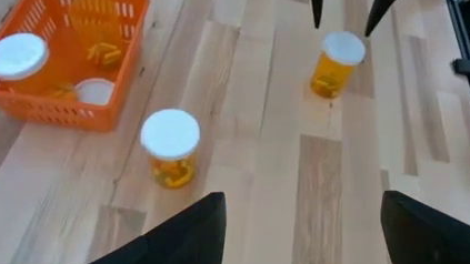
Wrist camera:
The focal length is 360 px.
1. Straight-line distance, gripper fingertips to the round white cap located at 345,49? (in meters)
Approximately 0.300 meters.
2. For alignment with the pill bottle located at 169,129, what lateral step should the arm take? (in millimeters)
94 millimeters left.
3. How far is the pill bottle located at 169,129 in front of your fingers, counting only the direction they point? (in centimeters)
Approximately 17.4 centimeters.
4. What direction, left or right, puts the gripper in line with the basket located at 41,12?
Left.
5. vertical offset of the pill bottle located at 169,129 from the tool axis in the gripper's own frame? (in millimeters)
30 millimeters down.
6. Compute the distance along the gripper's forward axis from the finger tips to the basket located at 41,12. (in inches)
Approximately 11.3 inches.
